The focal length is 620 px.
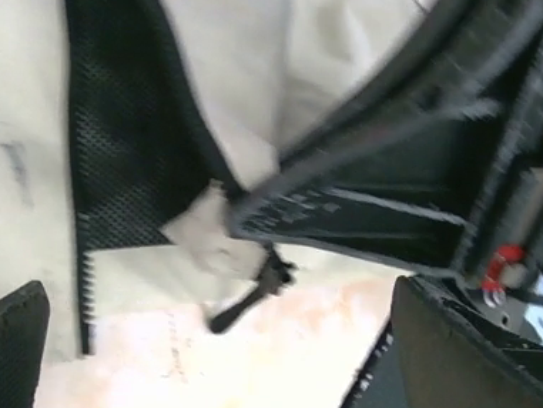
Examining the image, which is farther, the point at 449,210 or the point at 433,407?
the point at 449,210

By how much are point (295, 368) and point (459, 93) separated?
0.18m

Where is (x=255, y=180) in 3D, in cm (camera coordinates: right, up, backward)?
(-0.6, 0.8, -21.5)

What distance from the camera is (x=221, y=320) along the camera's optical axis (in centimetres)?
28.5

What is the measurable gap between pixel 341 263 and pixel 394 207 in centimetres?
12.1

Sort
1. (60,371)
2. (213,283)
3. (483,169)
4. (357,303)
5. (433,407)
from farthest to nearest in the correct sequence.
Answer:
1. (357,303)
2. (213,283)
3. (60,371)
4. (483,169)
5. (433,407)

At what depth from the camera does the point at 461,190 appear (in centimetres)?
20.7

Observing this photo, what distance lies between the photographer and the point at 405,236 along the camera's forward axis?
0.22 meters

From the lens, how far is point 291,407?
0.30 m

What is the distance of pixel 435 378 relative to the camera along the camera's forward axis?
4.72 inches

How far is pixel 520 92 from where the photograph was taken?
176 mm

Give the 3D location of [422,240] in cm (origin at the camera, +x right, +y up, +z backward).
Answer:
(5.2, -1.3, -22.0)

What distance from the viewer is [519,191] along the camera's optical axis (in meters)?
0.19

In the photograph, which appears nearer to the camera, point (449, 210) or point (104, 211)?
point (449, 210)

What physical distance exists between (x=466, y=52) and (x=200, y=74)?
133mm

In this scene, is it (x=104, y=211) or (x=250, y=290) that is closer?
(x=104, y=211)

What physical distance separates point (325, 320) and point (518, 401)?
23.7cm

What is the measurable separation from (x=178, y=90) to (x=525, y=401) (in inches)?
8.43

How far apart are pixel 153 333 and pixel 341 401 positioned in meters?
0.12

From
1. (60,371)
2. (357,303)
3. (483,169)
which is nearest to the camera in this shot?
(483,169)

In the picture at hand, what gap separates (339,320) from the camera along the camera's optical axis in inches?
12.92

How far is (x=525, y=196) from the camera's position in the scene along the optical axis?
0.19m

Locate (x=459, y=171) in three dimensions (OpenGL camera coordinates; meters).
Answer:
(0.060, 0.010, -0.204)
